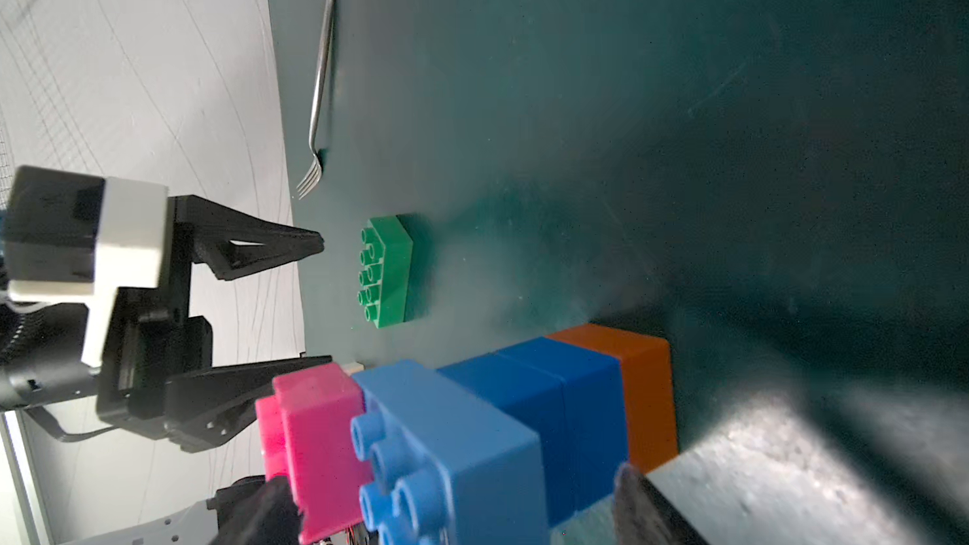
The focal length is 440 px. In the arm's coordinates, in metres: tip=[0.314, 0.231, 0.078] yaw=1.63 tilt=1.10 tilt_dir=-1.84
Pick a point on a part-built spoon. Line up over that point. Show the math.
Part-built spoon: at (575, 410)
Where the gripper would land: (538, 467)
Error right in the picture ≈ 0.002 m
Error up in the picture ≈ 0.013 m
Picture right, in the arm's axes = (cos(yaw), sin(yaw)) = (cos(1.63), sin(1.63)) = (-0.059, 0.998)
Picture up, in the arm's axes = (-sin(yaw), cos(yaw)) = (-0.998, -0.059)
Move = error right × picture right + error up × picture up = 0.002 × (-0.059, 0.998) + 0.013 × (-0.998, -0.059) = (-0.013, 0.001) m
Target = tip + move = (0.314, 0.231) + (-0.013, 0.001) = (0.301, 0.232) m
Distance to move = √((-0.013)² + 0.001²) = 0.013 m
Lined up before the move (within 0.02 m)? 0.013 < 0.02, so yes
